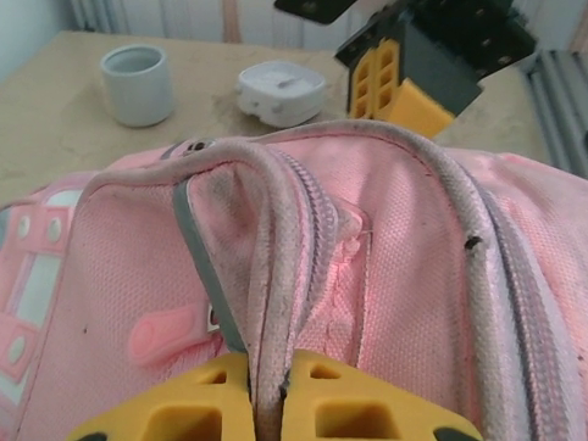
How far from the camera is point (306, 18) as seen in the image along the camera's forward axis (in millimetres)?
268

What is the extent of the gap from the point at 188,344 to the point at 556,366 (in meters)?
0.091

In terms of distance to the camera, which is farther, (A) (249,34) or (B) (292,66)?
(A) (249,34)

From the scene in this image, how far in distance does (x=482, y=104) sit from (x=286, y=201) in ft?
1.925

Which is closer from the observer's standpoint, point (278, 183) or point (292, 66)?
point (278, 183)

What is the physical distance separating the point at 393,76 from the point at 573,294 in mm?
150

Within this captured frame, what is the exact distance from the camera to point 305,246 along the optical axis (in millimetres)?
90

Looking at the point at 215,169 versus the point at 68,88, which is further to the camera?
the point at 68,88

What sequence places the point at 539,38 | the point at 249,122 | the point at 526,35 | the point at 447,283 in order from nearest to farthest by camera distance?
the point at 447,283, the point at 526,35, the point at 249,122, the point at 539,38

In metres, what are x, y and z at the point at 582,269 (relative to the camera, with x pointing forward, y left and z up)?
(0.132, -0.076, -0.013)

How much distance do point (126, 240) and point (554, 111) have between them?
60.7cm

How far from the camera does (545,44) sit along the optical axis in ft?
2.324

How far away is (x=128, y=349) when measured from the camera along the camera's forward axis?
144 millimetres

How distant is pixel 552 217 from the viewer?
0.467 feet

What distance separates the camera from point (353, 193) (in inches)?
5.27

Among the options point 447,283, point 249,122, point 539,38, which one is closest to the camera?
point 447,283

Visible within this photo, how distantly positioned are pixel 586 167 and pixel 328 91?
30.4cm

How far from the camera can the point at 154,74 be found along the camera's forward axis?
0.521 metres

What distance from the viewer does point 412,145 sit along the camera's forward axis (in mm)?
131

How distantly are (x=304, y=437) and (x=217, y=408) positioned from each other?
0.049 feet

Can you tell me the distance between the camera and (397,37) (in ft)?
0.815

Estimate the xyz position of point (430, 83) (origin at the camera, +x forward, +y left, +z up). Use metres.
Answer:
(0.245, -0.069, 0.070)

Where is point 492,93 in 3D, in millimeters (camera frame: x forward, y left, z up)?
(631, -257, 166)
